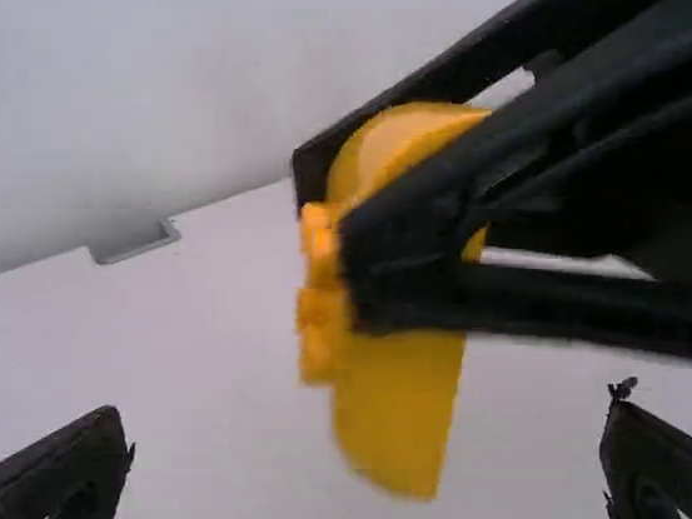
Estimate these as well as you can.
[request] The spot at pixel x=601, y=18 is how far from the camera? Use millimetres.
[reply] I'd estimate 99 mm.
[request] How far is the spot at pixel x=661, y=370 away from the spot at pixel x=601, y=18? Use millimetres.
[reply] Roughly 336 mm.
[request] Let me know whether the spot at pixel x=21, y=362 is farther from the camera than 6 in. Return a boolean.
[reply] true
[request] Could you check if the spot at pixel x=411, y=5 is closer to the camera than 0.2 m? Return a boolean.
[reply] false
